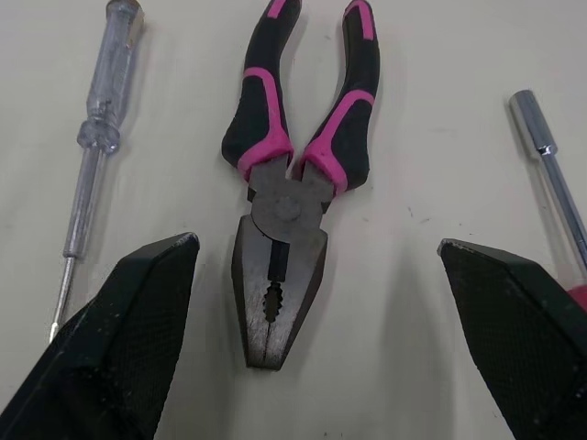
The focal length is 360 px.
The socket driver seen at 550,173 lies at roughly 13.9 cm from the camera.
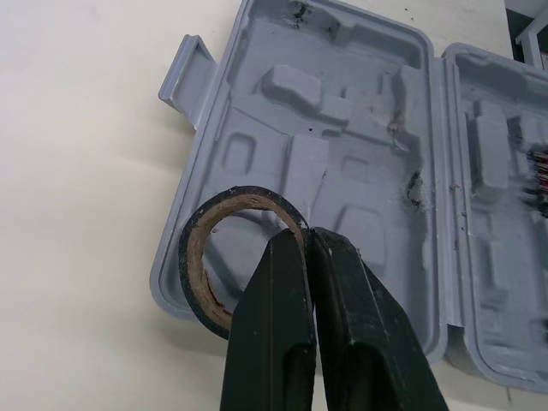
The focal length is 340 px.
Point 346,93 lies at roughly 19.2 cm from the camera.
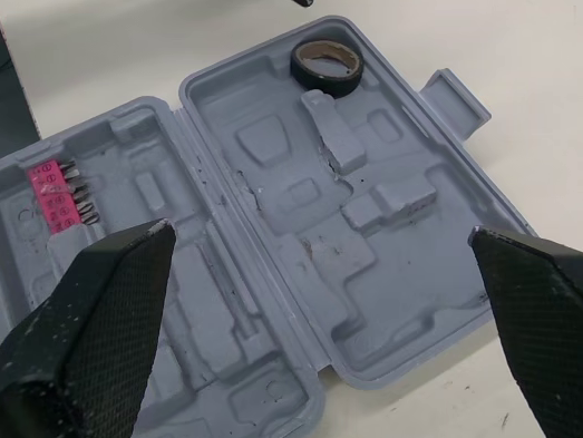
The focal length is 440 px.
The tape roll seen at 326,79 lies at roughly 25.1 cm from the camera.
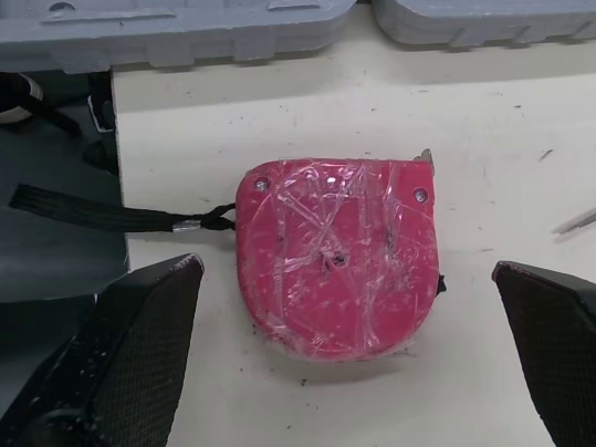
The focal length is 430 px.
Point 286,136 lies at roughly 14.0 cm from the camera.
